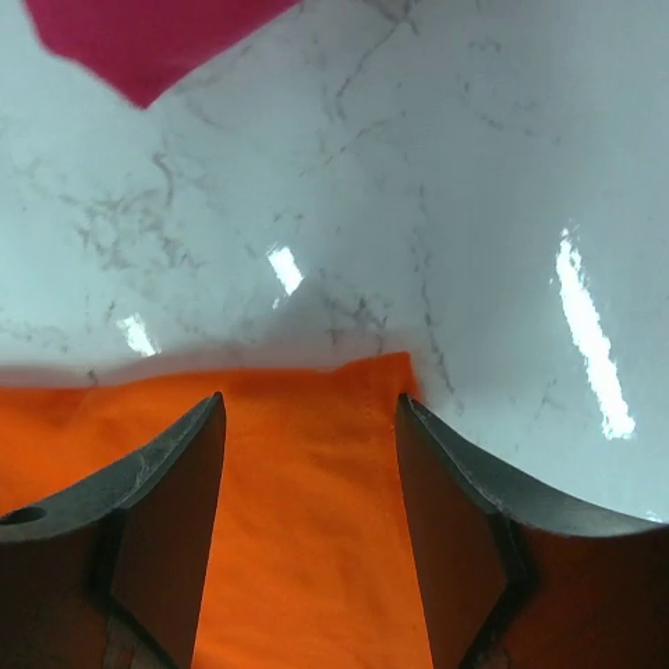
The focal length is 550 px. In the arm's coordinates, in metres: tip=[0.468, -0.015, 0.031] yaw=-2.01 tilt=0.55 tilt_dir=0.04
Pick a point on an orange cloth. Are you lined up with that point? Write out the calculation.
Orange cloth: pixel (312, 577)
Spot straight below the gripper: (323, 386)
Error right in the image: about -0.006 m
Error up in the image: about -0.080 m
Image right, in the arm's axes = (cos(yaw), sin(yaw)) = (cos(-2.01), sin(-2.01)) = (-0.425, -0.905)
Image up, in the arm's axes = (-sin(yaw), cos(yaw)) = (0.905, -0.425)
Move = error right * image right + error up * image up = -0.006 * (-0.425, -0.905) + (-0.080) * (0.905, -0.425) = (-0.070, 0.039) m
Goal = tip + move = (0.468, -0.015) + (-0.070, 0.039) = (0.398, 0.024) m
Length of the move = sqrt((-0.070)^2 + 0.039^2) = 0.080 m
Lined up (within 0.02 m)? 0.080 >= 0.02, so no
